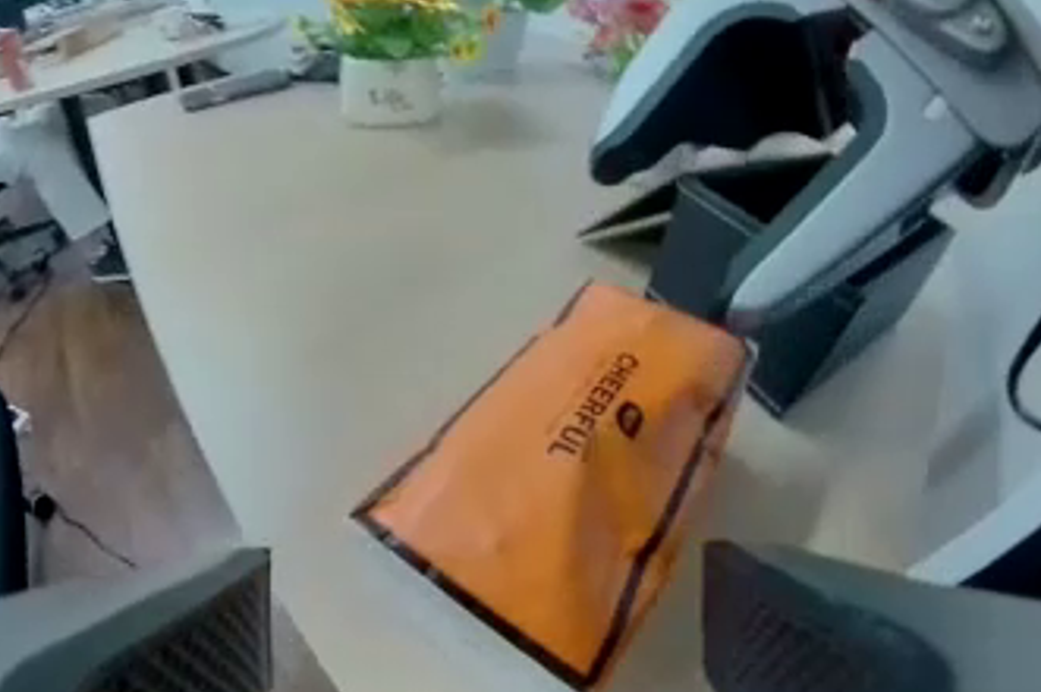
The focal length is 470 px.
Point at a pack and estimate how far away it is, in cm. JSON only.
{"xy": [573, 476], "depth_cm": 13.4}
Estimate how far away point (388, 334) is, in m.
0.282
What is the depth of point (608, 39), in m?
0.371
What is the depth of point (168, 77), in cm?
101.2
